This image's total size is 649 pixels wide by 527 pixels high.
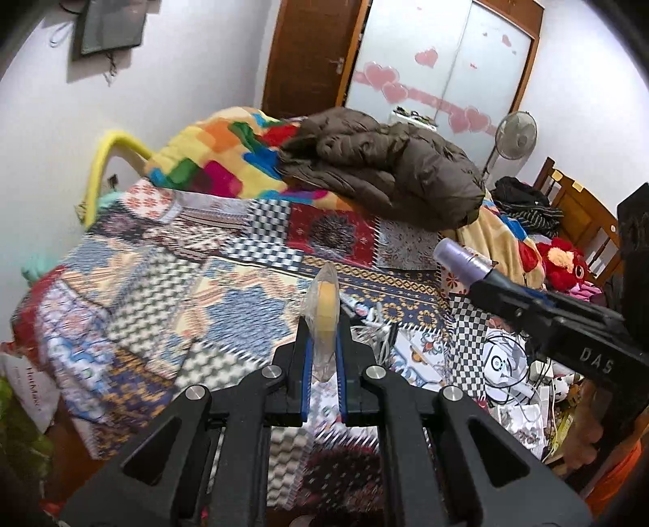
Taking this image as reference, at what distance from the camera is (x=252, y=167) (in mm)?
651

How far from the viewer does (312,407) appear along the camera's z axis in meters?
0.285

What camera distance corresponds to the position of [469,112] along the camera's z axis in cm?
162.6

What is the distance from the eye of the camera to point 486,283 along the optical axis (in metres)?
0.129

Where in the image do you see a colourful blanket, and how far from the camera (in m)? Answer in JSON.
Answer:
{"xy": [211, 161], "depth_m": 0.615}

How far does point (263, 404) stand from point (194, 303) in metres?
0.353

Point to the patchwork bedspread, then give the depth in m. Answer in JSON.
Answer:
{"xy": [170, 283], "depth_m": 0.377}

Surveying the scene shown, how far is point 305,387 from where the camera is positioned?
0.075 m

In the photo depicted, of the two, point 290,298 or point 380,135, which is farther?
point 380,135

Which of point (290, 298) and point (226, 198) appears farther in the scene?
point (226, 198)

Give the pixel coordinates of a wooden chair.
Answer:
(580,211)

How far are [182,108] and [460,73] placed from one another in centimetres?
218.0

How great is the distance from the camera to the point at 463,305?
19.33 inches

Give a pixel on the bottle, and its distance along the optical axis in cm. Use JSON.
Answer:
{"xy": [458, 259], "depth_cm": 15.4}

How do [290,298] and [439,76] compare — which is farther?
[439,76]

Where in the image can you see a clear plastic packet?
(323, 300)

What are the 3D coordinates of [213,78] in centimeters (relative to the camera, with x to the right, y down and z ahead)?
(-87.6, -144.7, 142.8)

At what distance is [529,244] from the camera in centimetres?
65.7

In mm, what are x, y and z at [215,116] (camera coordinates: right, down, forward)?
(-387, -512, 713)

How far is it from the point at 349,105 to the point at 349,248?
1.768 metres

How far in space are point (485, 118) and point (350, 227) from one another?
6.957 feet

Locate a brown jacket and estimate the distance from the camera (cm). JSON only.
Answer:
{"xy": [389, 170], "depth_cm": 51.1}

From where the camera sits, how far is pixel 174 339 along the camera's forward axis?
1.013 ft
